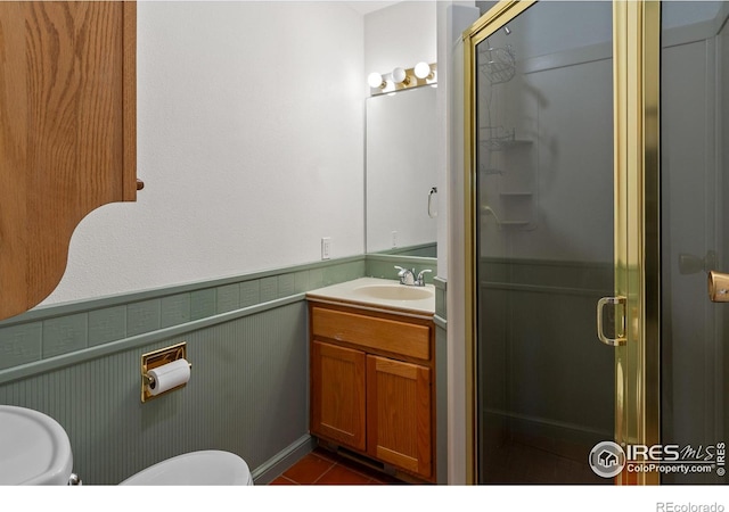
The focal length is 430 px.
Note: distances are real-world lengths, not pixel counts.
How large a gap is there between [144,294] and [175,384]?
1.07ft

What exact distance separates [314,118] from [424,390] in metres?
1.41

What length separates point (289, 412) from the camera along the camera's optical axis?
207 cm

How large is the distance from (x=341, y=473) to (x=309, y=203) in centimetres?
132

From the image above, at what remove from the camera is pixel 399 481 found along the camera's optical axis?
1929 mm

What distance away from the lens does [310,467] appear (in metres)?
2.06

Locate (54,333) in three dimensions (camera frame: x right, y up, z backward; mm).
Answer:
(-891, -224, -1227)

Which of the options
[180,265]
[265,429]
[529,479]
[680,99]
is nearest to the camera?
[680,99]

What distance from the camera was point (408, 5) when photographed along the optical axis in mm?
2338

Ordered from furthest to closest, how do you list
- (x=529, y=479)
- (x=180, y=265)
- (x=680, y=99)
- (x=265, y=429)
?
(x=265, y=429), (x=180, y=265), (x=529, y=479), (x=680, y=99)

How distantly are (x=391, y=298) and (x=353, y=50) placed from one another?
4.69ft

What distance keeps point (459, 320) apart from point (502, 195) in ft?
1.54

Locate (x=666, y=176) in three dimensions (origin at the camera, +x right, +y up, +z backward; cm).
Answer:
(60, 16, -85)

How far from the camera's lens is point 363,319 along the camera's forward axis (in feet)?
6.30

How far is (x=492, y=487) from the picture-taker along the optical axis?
0.48 meters

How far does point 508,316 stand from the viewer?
131 centimetres

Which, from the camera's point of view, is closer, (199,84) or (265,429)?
(199,84)

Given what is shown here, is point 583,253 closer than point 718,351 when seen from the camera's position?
No

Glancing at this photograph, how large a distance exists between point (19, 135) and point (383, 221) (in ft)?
7.38

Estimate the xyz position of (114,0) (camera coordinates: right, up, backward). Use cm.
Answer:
(-21, 22, -37)

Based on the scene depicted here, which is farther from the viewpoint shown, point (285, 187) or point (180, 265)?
point (285, 187)

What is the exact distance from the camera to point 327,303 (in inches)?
81.0

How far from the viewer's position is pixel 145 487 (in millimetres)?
492
